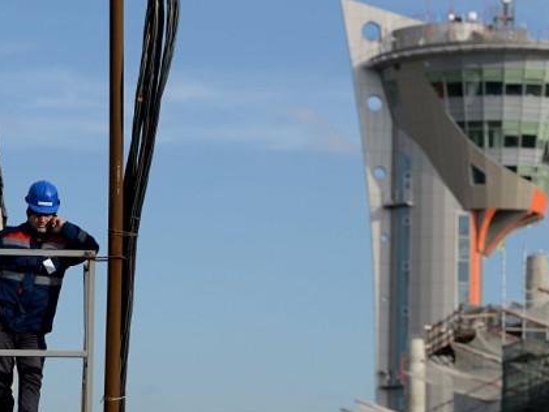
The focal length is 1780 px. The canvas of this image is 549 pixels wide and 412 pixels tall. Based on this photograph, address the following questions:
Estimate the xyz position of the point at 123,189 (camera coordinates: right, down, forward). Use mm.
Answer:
(-1149, -124, 13552)

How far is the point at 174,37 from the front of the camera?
14.0 meters

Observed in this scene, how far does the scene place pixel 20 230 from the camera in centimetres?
1317

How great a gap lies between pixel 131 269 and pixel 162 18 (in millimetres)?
2036

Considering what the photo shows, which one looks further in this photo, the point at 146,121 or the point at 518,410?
the point at 518,410

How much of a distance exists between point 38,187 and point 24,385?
145 cm

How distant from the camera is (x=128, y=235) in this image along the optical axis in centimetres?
1346

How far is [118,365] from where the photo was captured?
43.4ft

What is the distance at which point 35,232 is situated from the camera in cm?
1318

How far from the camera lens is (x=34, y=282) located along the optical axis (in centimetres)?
1304

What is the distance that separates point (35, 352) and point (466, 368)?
215 feet

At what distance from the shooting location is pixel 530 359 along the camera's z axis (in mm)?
47268

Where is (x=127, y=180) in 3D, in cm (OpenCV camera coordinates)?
(-113, -20, 1371)

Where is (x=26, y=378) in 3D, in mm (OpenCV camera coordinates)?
(-1801, 1256, 12963)

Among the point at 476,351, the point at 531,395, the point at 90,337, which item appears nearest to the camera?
the point at 90,337

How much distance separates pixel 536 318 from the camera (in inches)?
2232

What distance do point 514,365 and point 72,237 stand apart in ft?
118

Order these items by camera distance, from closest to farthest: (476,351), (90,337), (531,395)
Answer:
(90,337) → (531,395) → (476,351)

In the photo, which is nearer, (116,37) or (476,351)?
(116,37)

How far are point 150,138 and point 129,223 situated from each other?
697 millimetres

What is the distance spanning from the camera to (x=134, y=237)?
534 inches

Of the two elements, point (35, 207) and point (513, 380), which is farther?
point (513, 380)

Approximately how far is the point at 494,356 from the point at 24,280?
6188 centimetres
